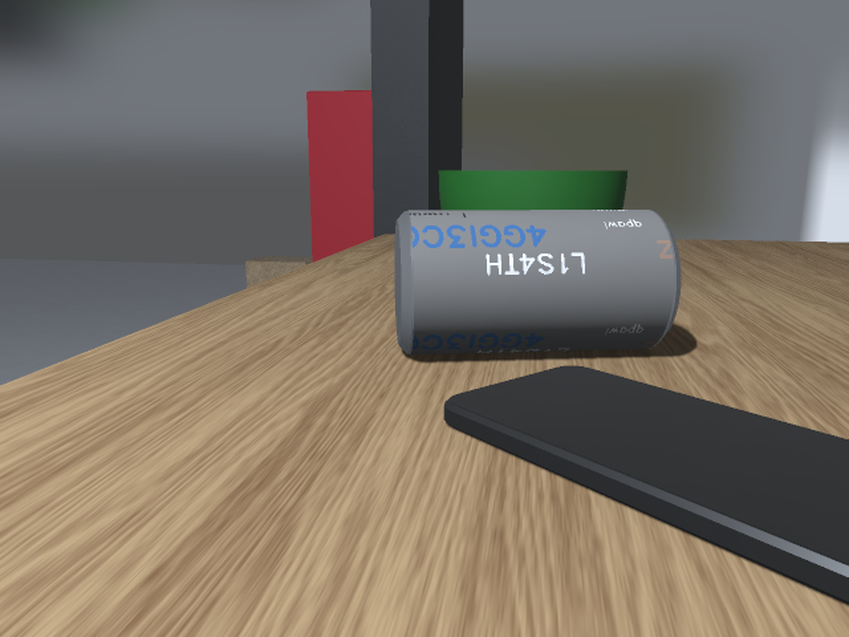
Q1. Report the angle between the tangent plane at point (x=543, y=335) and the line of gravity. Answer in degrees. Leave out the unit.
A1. 37

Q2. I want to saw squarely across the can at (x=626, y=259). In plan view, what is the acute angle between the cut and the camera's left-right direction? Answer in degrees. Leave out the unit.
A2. 85

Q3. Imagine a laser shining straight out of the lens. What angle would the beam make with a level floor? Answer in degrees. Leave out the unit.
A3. 12

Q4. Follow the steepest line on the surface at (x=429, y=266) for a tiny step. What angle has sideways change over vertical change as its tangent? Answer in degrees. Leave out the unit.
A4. 22

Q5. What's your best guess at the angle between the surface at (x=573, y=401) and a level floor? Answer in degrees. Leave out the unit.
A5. 0

